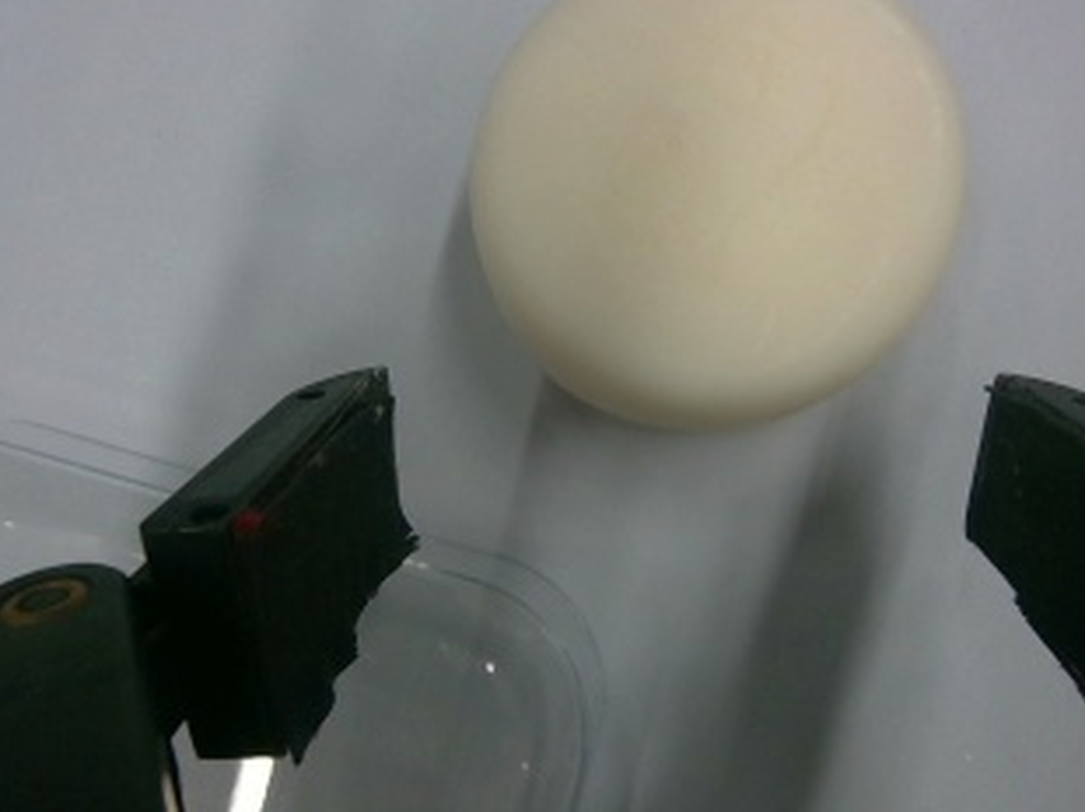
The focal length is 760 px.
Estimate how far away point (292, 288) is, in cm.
13.7
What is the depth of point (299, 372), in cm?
13.6
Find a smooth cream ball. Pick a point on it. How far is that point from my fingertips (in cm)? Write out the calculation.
Where the fingertips would meet: at (681, 442), depth ≈ 11.4 cm
Smooth cream ball: at (715, 173), depth ≈ 9.4 cm
Ahead = object depth - fingertip depth = 9.4 - 11.4 = -2.0 cm
Right of the fingertips ≈ 0.3 cm
Down from the fingertips ≈ -3.4 cm
Total distance = √(ahead² + right² + down²) = √((-2.0)² + 0.3² + (-3.4)²) = 4.0 cm
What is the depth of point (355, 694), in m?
0.131
